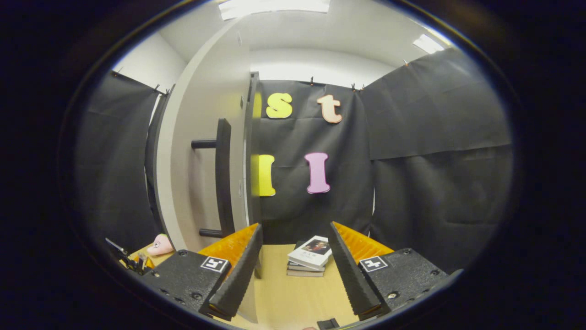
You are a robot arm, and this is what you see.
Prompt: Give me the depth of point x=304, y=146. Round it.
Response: 96 cm

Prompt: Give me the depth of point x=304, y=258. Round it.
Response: 52 cm

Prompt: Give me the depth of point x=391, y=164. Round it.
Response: 78 cm

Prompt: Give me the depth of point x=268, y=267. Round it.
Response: 59 cm

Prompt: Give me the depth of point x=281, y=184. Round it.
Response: 93 cm

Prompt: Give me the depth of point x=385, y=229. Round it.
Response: 78 cm

